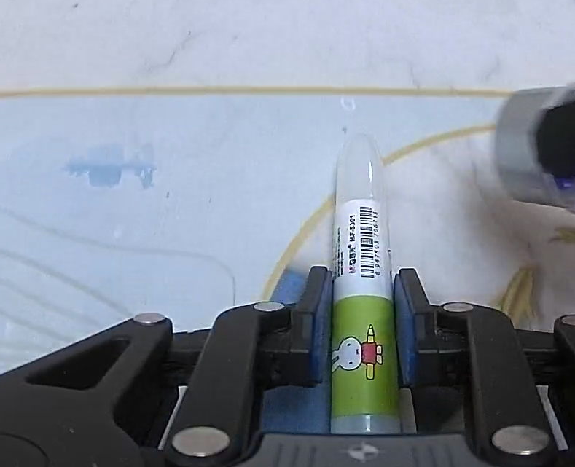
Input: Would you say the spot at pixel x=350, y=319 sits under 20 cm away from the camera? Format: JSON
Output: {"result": true}
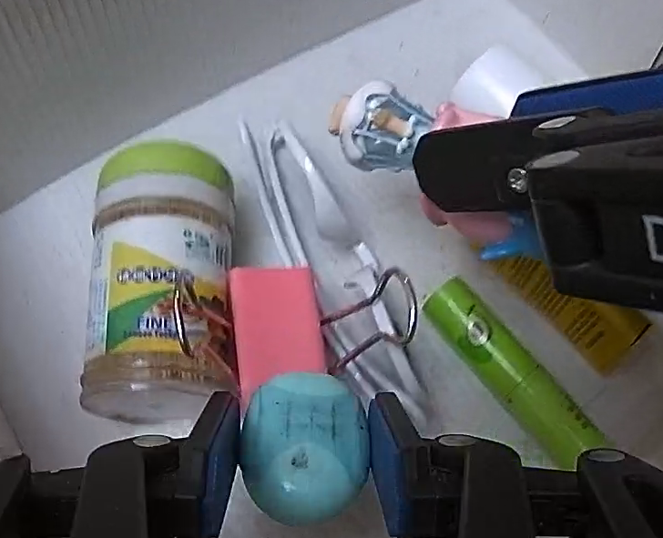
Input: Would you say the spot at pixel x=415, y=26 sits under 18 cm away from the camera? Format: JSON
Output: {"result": false}
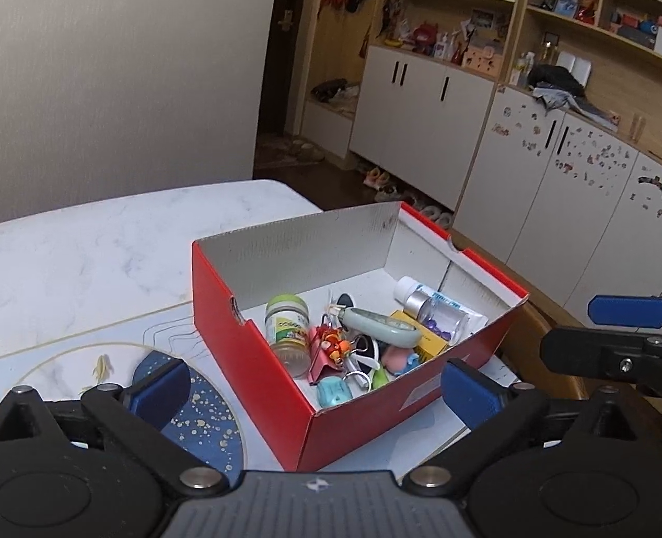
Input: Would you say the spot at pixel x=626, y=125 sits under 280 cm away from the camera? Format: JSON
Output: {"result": true}
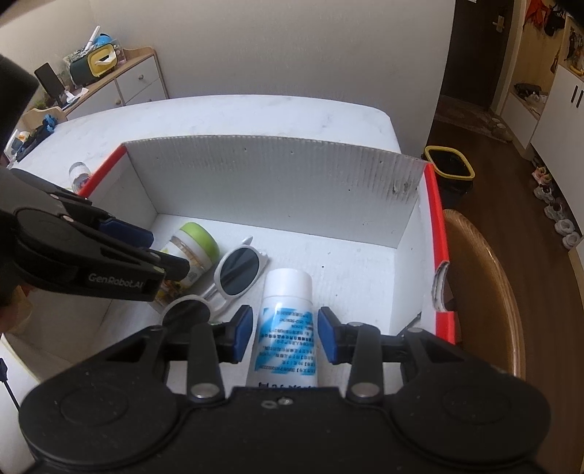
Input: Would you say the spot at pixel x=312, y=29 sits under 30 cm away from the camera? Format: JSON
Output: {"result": false}
